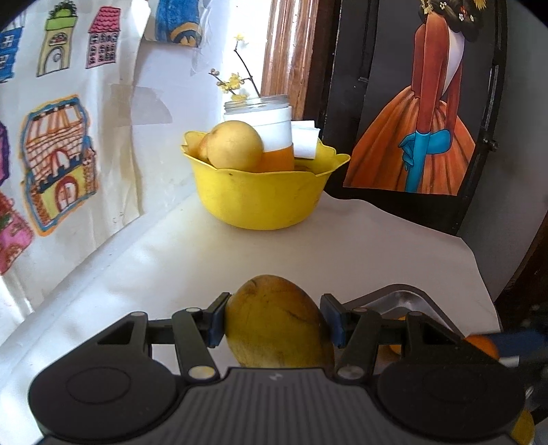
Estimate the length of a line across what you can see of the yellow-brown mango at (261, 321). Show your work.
Physical size: about 4.8 cm
Endpoints: (224, 321), (324, 321)
Size in the image = 324 - 224 = 100 px
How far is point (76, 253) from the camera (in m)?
0.186
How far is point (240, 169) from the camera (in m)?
0.236
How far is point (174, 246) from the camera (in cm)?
27.9
